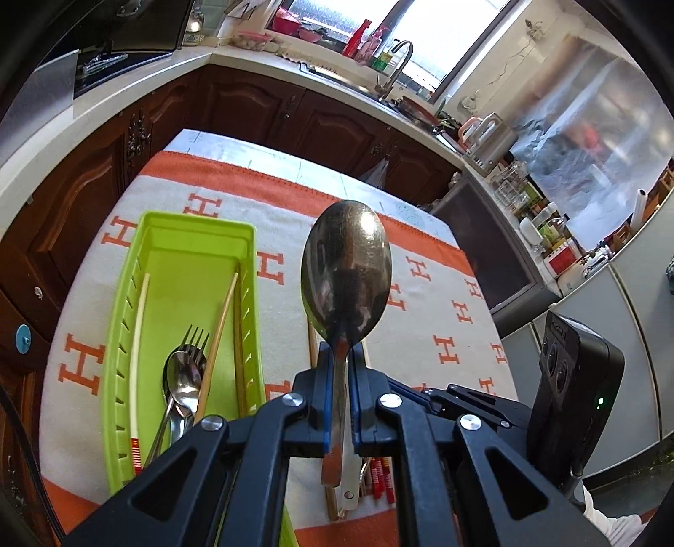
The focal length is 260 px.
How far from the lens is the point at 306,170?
45.4 centimetres

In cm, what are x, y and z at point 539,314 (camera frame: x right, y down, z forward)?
(66.9, 9.6, 64.9)

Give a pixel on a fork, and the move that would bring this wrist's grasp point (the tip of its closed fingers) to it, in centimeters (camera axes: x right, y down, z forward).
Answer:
(198, 352), offset (-10.8, 1.9, 4.9)

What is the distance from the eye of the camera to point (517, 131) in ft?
3.132

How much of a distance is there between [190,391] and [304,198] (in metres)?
0.321

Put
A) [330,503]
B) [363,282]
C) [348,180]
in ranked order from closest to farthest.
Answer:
[363,282], [330,503], [348,180]

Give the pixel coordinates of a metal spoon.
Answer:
(345, 269)

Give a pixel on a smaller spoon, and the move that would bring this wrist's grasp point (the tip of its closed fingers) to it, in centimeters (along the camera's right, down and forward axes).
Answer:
(183,378), offset (-11.4, 3.5, 3.1)

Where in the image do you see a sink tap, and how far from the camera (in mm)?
(401, 69), 948 mm

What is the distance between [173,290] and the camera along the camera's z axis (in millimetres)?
212

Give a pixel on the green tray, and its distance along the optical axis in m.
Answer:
(198, 221), 0.220 m

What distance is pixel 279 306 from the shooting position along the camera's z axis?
0.865 feet

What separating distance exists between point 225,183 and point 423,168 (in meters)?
0.903

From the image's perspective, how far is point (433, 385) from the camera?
0.988 ft

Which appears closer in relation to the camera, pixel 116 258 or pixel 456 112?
pixel 116 258

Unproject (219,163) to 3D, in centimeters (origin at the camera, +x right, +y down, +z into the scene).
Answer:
(-18.1, -19.2, 34.3)

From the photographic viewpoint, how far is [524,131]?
917 mm

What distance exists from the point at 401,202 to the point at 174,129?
0.681 meters

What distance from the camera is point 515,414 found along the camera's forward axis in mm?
134

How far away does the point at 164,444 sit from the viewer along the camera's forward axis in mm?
137

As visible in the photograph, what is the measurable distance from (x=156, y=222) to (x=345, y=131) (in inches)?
31.98
